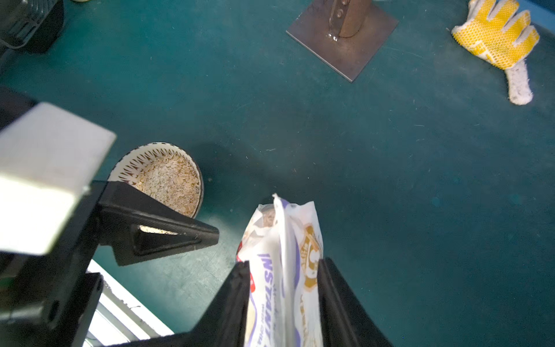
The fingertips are 7.3 in off the table.
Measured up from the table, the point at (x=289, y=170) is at 0.0 in.
